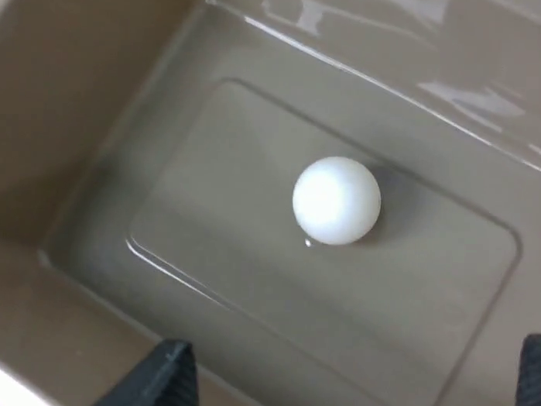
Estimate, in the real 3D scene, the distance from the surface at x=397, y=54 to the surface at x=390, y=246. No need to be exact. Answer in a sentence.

Between the surface at x=397, y=54 and the surface at x=390, y=246, the distance is 9 cm.

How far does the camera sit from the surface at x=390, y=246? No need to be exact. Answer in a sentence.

In camera coordinates, the surface at x=390, y=246 has a depth of 32 cm.

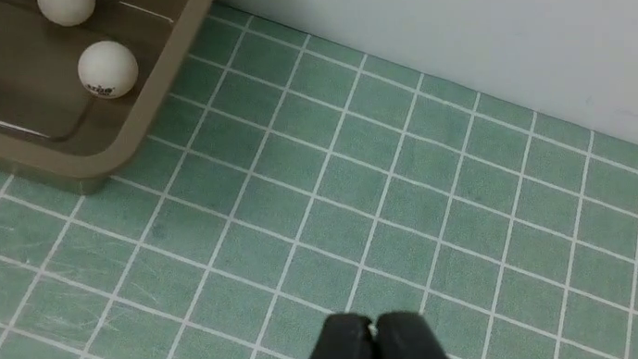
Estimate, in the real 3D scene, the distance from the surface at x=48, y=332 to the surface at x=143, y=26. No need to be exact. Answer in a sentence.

Between the surface at x=48, y=332 and the surface at x=143, y=26, the distance is 25 cm.

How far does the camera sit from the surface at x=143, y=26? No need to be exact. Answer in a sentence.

In camera coordinates, the surface at x=143, y=26 has a depth of 65 cm.

